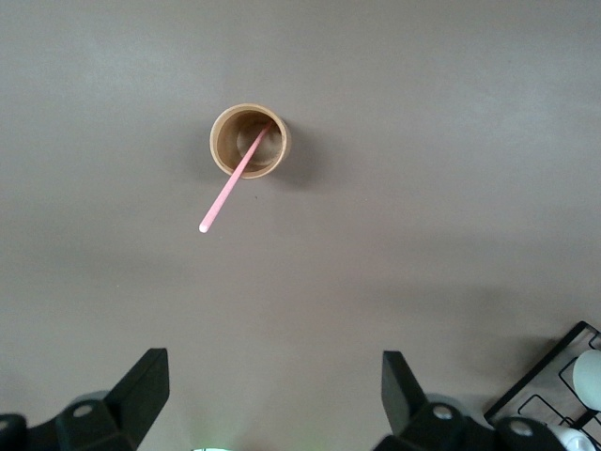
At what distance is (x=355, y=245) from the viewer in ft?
1.777

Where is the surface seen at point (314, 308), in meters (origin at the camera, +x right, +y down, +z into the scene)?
(0.018, 0.127, 0.567)

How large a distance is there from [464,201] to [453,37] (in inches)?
8.70

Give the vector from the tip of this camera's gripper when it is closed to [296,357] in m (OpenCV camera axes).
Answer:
(0.000, 0.152, 0.424)

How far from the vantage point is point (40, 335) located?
591 mm

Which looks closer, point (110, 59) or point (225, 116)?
point (225, 116)

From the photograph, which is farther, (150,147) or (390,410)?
(150,147)

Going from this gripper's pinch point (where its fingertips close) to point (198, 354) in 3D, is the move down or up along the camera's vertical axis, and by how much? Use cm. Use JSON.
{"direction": "down", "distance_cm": 14.9}

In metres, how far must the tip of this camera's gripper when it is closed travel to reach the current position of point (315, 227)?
0.379

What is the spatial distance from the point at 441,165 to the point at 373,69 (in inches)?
6.40

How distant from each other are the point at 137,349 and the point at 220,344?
13.9 centimetres

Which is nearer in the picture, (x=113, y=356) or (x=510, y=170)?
(x=510, y=170)

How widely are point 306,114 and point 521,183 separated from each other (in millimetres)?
321

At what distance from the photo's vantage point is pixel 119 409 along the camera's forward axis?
11.3 cm

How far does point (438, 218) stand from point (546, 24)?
0.283 m

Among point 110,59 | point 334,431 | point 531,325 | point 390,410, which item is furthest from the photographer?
point 334,431

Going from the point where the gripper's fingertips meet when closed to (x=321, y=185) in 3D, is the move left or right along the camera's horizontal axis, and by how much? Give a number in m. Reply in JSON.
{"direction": "right", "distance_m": 0.038}

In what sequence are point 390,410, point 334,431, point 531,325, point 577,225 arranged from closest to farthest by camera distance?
point 390,410, point 577,225, point 531,325, point 334,431

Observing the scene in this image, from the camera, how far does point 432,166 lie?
1.679 ft

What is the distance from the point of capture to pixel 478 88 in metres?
0.487

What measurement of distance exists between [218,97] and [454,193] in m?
0.358

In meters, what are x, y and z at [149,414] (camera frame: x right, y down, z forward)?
(-0.056, 0.069, 0.133)

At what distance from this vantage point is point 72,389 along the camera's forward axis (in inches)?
24.17

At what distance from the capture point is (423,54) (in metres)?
0.478

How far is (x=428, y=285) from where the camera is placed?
553mm

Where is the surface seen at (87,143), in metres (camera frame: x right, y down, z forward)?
(-0.308, -0.120, 0.517)

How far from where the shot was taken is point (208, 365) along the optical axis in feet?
1.955
